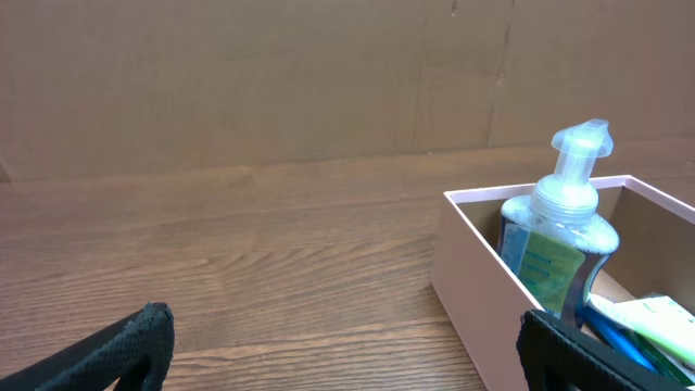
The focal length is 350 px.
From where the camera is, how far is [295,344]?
11.50 inches

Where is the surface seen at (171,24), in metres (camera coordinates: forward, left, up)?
(0.483, 0.246, 0.239)

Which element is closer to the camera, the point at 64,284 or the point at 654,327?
the point at 654,327

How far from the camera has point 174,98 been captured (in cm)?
53.2

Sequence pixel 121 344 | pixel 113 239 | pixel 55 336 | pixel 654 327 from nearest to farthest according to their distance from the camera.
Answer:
pixel 121 344 → pixel 654 327 → pixel 55 336 → pixel 113 239

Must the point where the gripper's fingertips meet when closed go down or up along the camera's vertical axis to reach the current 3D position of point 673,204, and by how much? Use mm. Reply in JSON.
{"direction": "up", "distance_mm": 27}

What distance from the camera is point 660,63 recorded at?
643mm

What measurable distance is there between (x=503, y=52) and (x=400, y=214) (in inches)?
13.62

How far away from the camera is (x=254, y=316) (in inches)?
12.51

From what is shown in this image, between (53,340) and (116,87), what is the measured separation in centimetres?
36.6

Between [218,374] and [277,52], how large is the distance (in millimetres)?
435

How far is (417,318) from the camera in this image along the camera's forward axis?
1.035 ft

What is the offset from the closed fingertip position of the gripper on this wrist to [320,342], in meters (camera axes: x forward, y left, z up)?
(0.199, 0.023, -0.088)

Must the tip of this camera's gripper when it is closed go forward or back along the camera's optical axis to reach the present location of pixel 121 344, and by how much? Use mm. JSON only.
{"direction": "back", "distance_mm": 22}

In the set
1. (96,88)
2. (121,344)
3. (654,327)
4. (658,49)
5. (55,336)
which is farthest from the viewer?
(658,49)

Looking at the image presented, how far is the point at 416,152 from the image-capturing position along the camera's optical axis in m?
0.649

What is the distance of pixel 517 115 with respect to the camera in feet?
2.129

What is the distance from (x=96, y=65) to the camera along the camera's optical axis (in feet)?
1.615

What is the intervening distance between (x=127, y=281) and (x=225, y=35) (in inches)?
13.87

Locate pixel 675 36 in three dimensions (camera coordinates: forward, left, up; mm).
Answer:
(622, -581, 285)

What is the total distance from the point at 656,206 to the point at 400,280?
23.4 centimetres

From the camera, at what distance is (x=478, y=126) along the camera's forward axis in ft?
2.116

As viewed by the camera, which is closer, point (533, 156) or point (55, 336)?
point (55, 336)

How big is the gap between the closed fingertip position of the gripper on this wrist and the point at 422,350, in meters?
0.220

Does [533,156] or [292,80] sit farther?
[533,156]

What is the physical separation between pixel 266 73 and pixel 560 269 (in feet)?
1.524

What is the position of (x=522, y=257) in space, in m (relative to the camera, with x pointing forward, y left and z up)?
(0.278, -0.138, -0.048)
